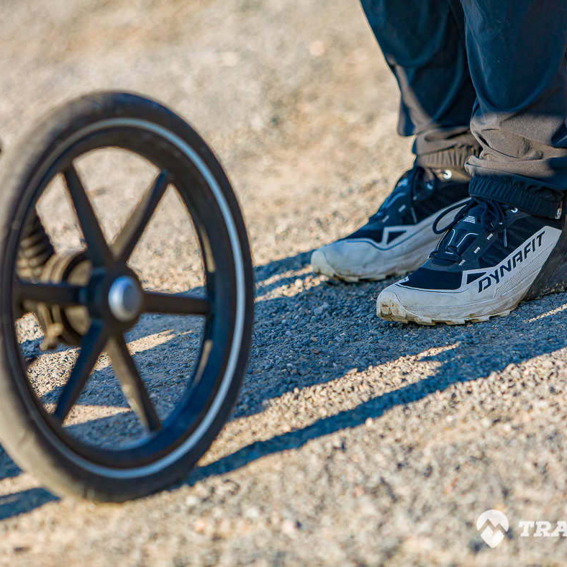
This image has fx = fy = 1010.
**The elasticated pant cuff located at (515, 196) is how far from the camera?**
about 1329mm

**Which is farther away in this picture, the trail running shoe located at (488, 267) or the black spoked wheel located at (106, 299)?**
the trail running shoe

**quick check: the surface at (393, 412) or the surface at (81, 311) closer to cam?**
the surface at (81, 311)

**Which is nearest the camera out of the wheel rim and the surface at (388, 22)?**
the wheel rim

